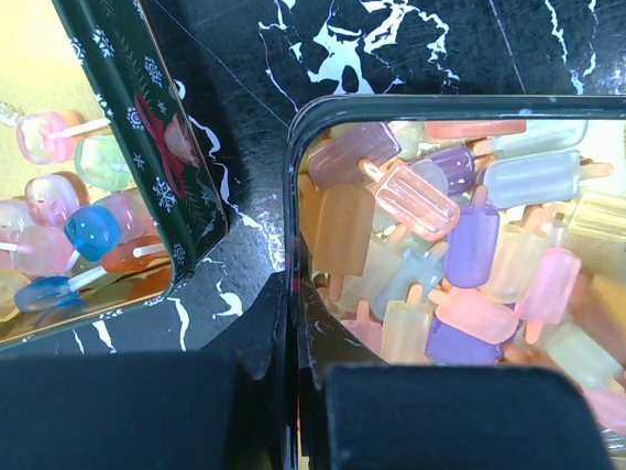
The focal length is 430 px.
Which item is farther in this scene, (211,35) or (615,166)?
(211,35)

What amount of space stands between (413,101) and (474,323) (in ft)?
0.260

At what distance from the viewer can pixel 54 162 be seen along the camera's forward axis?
0.549 feet

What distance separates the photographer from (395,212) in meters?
0.143

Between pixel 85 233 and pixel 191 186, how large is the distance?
0.160ft

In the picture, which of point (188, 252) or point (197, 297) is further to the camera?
point (197, 297)

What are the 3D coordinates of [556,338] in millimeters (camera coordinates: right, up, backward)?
(88, -38, -158)

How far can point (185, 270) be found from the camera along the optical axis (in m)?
0.134

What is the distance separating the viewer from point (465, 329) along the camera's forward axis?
0.153 m

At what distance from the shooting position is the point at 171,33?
0.160m

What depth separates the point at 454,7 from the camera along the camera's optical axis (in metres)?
0.149

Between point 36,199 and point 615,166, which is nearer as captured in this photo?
point 615,166

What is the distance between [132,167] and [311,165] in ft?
0.184

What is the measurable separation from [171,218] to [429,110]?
0.087m

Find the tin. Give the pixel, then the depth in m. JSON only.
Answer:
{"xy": [292, 182], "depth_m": 0.141}

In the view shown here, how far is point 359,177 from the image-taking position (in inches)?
5.60

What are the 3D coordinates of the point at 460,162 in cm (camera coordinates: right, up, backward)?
(4.7, 2.3, -13.7)

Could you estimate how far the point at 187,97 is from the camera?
167 millimetres
